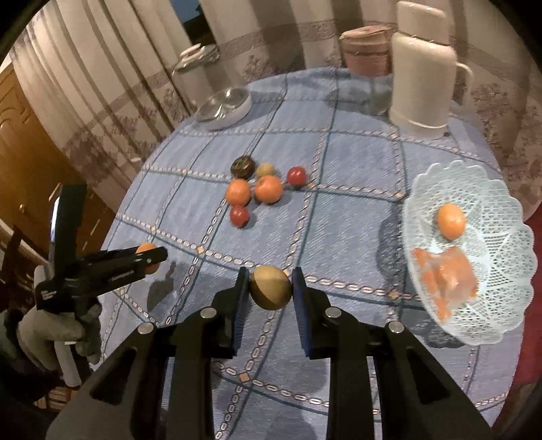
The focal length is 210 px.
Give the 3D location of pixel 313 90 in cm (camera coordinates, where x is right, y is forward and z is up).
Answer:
(10.5, 41.6, 31.1)

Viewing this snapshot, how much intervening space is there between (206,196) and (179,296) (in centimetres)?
16.9

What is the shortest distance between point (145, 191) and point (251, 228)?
0.274 meters

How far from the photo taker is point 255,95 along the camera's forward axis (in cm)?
47.7

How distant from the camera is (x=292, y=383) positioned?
0.537 feet

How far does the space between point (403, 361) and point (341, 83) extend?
0.519m

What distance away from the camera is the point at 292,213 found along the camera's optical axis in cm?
27.5

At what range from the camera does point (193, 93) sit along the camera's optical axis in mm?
430

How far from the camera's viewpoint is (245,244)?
27.2 centimetres

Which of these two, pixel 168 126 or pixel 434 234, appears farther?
pixel 168 126

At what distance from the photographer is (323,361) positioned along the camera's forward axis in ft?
0.559

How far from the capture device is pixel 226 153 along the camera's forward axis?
15.06 inches

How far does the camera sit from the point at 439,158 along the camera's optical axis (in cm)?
24.2

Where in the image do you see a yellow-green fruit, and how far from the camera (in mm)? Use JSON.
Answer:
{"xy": [271, 288], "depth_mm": 108}

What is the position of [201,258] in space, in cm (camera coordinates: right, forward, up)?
(-9.4, 27.9, -5.2)

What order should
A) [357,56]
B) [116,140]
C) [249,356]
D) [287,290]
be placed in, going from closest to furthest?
[287,290], [249,356], [357,56], [116,140]

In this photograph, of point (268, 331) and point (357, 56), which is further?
point (357, 56)

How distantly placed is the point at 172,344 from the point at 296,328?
0.544ft
